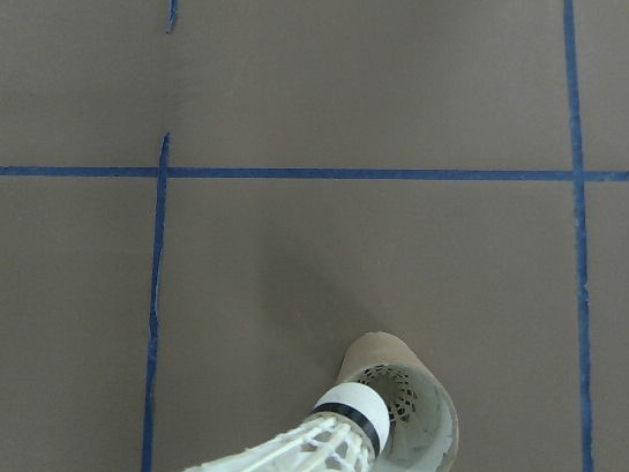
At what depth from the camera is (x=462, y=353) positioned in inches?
19.02

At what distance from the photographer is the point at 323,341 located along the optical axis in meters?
0.500

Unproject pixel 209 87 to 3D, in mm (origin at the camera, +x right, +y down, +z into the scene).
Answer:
(-104, -148, 544)

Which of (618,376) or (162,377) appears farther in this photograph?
(162,377)

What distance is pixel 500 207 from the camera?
0.495 meters

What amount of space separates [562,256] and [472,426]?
0.171 metres

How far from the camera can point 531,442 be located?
0.467 metres

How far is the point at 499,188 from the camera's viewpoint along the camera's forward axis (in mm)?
497

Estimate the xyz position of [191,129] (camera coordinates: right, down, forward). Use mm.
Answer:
(-122, -105, 541)

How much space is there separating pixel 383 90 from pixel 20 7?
0.396m

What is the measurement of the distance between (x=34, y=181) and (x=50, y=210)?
3.6 cm

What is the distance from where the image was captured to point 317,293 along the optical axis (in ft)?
1.659

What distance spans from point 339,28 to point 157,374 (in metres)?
0.378

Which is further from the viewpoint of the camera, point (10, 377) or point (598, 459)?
point (10, 377)

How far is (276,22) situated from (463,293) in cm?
32.1

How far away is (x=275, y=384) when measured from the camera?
500 millimetres

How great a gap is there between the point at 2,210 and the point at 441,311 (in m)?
0.446

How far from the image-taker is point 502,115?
506 mm

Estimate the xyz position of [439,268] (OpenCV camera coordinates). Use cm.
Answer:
(11.4, 3.0, 49.5)

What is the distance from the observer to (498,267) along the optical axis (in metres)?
0.489
